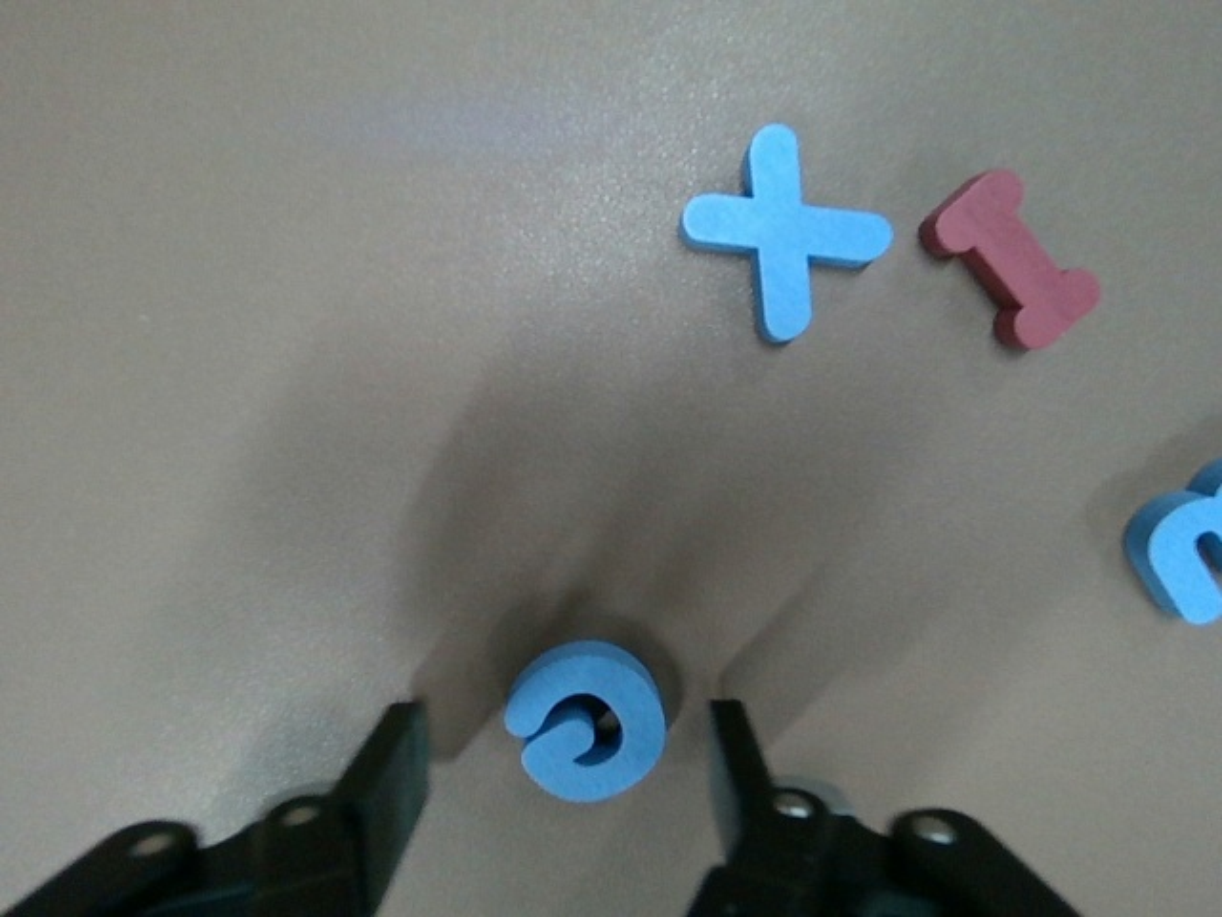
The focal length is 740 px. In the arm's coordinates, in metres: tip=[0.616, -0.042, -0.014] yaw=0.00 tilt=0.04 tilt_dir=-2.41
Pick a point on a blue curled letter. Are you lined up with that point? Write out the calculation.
Blue curled letter: at (587, 719)
Going straight down, the gripper lands at: (566, 730)
Error right in the image ≈ 0.005 m
Error up in the image ≈ 0.009 m
Image right, in the arm's axes = (cos(yaw), sin(yaw)) = (cos(0.00), sin(0.00)) = (1.000, 0.000)
Image up, in the arm's axes = (-sin(yaw), cos(yaw)) = (0.000, 1.000)
Move = error right * image right + error up * image up = 0.005 * (1.000, 0.000) + 0.009 * (0.000, 1.000) = (0.005, 0.009) m
New position = tip + move = (0.616, -0.042) + (0.005, 0.009) = (0.621, -0.033) m
Length of the move = sqrt(0.005^2 + 0.009^2) = 0.010 m
Lined up (within 0.02 m)? 0.010 < 0.02, so yes
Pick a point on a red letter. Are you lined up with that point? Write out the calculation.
Red letter: at (1011, 258)
Going straight down, the gripper lands at: (566, 730)
Error right in the image ≈ 0.084 m
Error up in the image ≈ 0.100 m
Image right, in the arm's axes = (cos(yaw), sin(yaw)) = (cos(0.00), sin(0.00)) = (1.000, 0.000)
Image up, in the arm's axes = (-sin(yaw), cos(yaw)) = (0.000, 1.000)
Move = error right * image right + error up * image up = 0.084 * (1.000, 0.000) + 0.100 * (0.000, 1.000) = (0.084, 0.100) m
New position = tip + move = (0.616, -0.042) + (0.084, 0.100) = (0.700, 0.058) m
Length of the move = sqrt(0.084^2 + 0.100^2) = 0.131 m
Lined up (within 0.02 m)? 0.131 >= 0.02, so no
